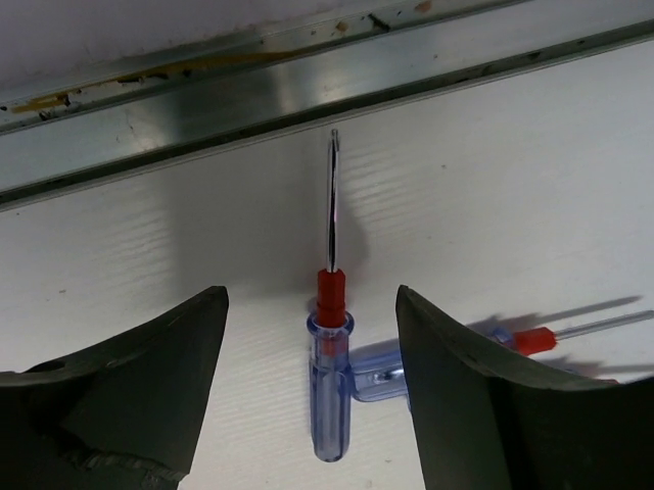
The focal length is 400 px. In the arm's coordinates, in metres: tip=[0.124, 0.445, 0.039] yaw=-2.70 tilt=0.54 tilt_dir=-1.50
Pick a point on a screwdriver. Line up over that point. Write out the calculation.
Screwdriver: pixel (330, 326)
Spot straight below the gripper: (300, 266)
Error right in the image ≈ 0.009 m
Error up in the image ≈ -0.020 m
Image right, in the arm's axes = (cos(yaw), sin(yaw)) = (cos(-2.70), sin(-2.70)) = (-0.904, -0.427)
Image up, in the arm's axes = (-sin(yaw), cos(yaw)) = (0.427, -0.904)
Move = error right * image right + error up * image up = 0.009 * (-0.904, -0.427) + (-0.020) * (0.427, -0.904) = (-0.017, 0.014) m
New position = tip + move = (0.124, 0.445) + (-0.017, 0.014) = (0.107, 0.459) m
Distance to move = sqrt((-0.017)^2 + 0.014^2) = 0.022 m
Lined up already (within 0.02 m)? 0.022 >= 0.02, so no
